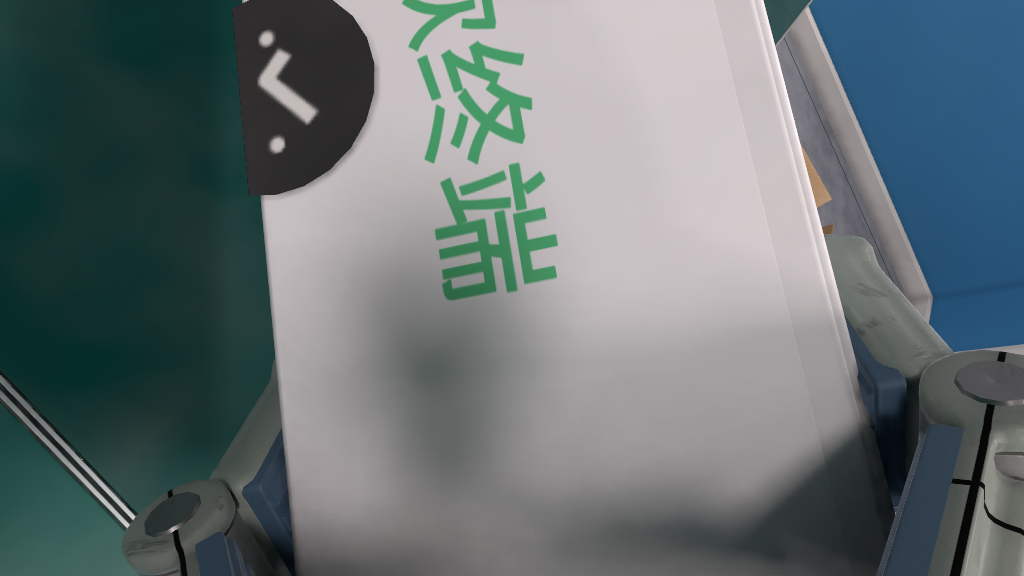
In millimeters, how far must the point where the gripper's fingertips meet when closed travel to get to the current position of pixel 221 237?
134

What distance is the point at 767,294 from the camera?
0.090 m

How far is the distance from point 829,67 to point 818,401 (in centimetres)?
313.7

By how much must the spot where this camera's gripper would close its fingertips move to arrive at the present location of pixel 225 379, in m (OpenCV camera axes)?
(-0.096, 0.015, 0.077)

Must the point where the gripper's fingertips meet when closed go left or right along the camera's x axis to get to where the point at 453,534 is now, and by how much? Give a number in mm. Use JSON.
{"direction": "left", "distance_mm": 17}

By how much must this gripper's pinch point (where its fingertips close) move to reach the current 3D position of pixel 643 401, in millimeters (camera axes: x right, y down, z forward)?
(9, 3, -35)

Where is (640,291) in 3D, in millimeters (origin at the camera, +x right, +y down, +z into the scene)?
(18, 0, 94)

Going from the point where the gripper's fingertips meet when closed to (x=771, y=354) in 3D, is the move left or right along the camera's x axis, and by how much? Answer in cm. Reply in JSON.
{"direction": "right", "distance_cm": 2.5}

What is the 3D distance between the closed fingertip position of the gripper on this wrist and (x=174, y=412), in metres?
0.126

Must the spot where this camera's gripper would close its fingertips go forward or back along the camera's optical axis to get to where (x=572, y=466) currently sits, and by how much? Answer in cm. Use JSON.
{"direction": "back", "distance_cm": 3.4}

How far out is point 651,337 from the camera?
0.093m

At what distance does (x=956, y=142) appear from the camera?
2719mm

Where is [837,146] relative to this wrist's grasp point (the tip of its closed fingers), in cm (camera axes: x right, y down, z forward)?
(141.3, -63.1, 280.0)

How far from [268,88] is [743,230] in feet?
0.258

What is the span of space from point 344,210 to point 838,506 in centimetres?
8.1

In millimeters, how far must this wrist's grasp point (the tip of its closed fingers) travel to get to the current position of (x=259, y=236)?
134

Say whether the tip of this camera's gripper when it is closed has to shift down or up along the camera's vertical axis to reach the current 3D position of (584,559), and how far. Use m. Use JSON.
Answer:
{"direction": "down", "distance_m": 0.024}

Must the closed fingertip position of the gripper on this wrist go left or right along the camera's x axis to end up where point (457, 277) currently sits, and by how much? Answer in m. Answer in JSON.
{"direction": "left", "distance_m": 0.017}

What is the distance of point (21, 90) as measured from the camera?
18.1 centimetres

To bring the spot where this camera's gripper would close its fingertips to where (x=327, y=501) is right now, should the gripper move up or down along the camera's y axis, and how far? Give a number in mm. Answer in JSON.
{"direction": "down", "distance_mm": 19}
